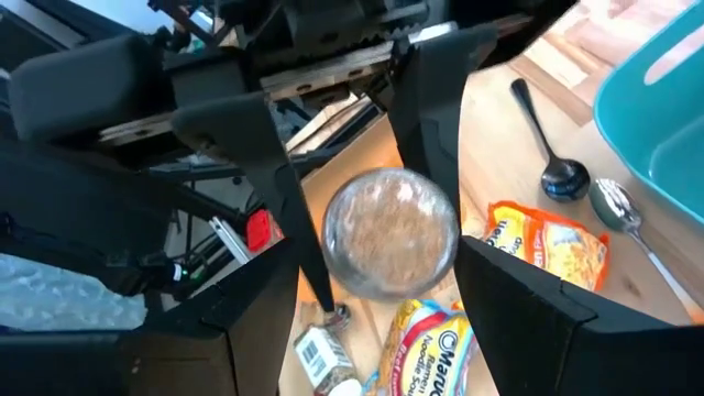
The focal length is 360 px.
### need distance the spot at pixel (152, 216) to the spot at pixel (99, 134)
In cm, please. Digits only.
343.2

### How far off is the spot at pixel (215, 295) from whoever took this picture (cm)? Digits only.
7.0

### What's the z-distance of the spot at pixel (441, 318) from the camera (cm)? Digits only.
36.8

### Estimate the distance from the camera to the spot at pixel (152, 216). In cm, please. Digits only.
312.3

